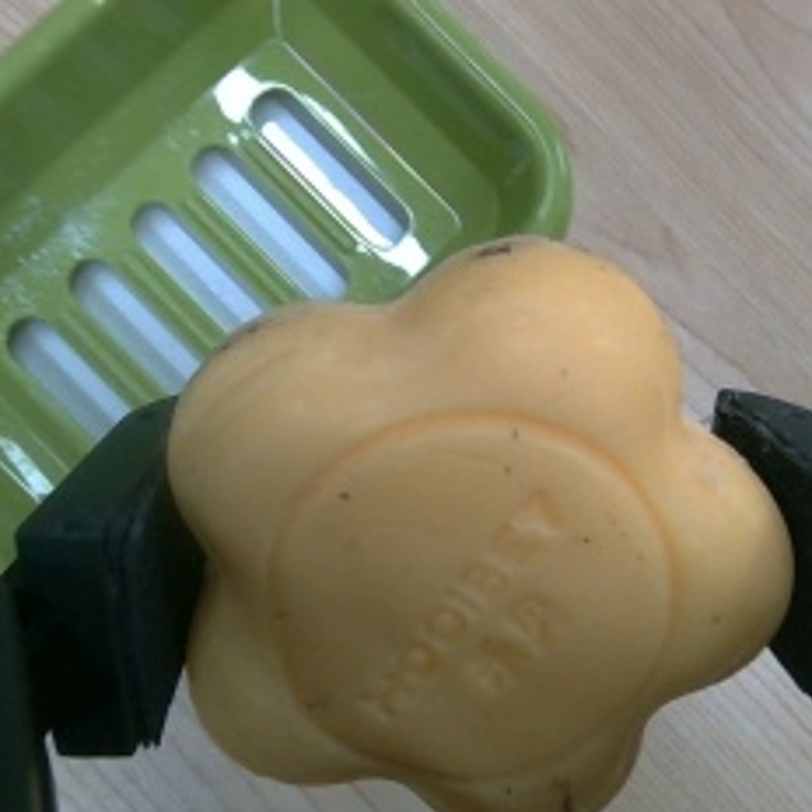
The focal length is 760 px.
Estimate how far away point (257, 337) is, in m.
0.069
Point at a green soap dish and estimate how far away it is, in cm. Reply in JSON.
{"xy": [208, 159], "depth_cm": 15.5}
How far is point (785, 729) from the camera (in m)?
0.162
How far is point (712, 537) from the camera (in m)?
0.067
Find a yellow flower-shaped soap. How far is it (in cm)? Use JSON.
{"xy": [498, 544], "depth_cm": 6.3}
